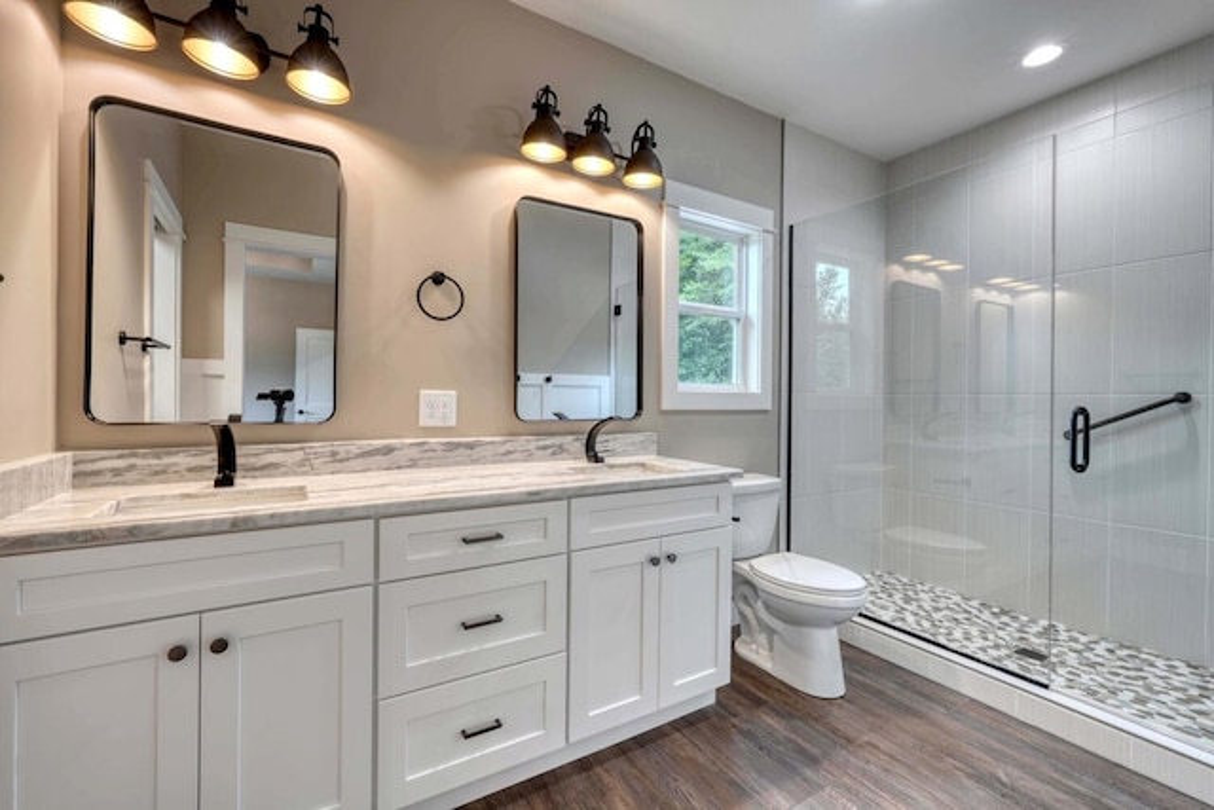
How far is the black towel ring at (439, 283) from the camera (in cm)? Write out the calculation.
Edge pixels: (440, 270), (440, 322)
Actual size ≈ 18.7 cm
Apparent size = 322 − 270 = 52 px
Focal length ≈ 520 px
Distance = focal length × actual size / apparent size = 520 × 18.7 / 52 = 187.0 cm
